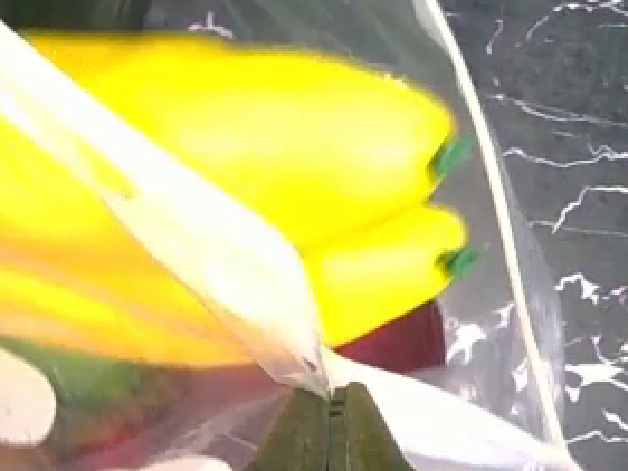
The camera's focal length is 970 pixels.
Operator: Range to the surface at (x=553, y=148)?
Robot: Approximately 35.4 cm.
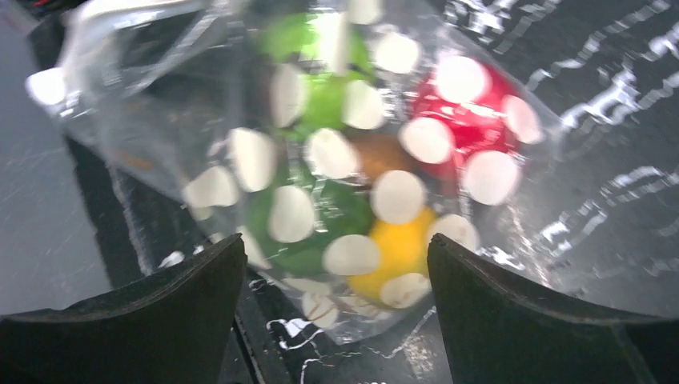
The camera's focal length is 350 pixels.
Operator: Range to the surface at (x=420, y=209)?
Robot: Approximately 19.1 cm.
